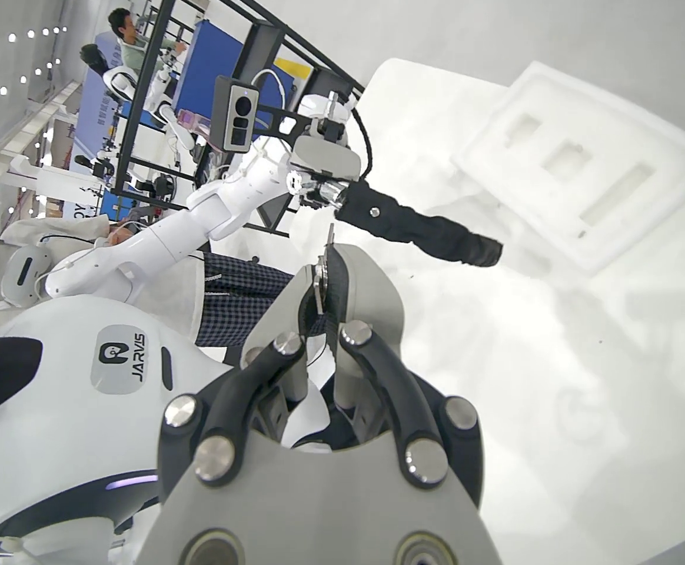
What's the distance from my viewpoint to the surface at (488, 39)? 119.6 centimeters
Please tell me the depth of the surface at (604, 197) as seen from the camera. 36.9 centimeters
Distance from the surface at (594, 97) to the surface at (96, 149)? 606.5 centimeters
